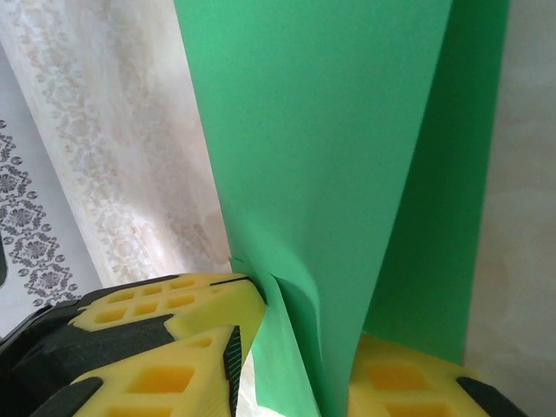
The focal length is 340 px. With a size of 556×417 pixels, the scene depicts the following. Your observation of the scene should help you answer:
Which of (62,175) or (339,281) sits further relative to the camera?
(62,175)

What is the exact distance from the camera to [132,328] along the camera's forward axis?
104mm

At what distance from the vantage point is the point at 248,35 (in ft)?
0.299

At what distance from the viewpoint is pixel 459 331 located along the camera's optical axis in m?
0.074

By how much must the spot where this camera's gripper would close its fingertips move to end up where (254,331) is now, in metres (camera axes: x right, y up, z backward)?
(-0.010, -0.010, -0.035)

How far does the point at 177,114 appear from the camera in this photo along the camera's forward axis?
14.1 centimetres

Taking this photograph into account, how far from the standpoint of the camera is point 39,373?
10.2cm

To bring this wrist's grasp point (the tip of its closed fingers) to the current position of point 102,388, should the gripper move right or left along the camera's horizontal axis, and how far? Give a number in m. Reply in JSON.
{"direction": "left", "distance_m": 0.033}

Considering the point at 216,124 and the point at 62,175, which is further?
the point at 62,175

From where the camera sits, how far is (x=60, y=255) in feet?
1.952

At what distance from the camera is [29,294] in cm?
57.4

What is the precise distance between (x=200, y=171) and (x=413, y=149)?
9.8 cm

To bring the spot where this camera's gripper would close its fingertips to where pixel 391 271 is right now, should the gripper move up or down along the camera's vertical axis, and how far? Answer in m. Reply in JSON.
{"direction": "up", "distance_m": 0.021}

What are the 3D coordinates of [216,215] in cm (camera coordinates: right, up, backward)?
(-2.6, -0.1, -14.7)

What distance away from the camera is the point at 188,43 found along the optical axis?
11.6cm

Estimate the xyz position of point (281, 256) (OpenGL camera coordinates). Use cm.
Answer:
(0.1, -1.5, -11.4)

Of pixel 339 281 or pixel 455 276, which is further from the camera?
pixel 339 281

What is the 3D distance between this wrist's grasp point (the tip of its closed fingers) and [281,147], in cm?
5.4

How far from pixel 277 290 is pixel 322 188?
0.049 meters

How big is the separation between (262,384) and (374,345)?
0.108 m

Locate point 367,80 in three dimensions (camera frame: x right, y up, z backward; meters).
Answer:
(0.018, 0.026, -0.068)

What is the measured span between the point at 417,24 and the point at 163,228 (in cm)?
18.5

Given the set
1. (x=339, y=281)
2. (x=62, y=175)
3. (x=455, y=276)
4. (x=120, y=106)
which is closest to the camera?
(x=455, y=276)

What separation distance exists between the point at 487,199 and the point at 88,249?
0.620 m

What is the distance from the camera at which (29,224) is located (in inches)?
22.28

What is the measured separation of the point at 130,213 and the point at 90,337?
17.3 centimetres

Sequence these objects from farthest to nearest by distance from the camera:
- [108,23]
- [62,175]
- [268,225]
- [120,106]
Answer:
1. [62,175]
2. [120,106]
3. [108,23]
4. [268,225]
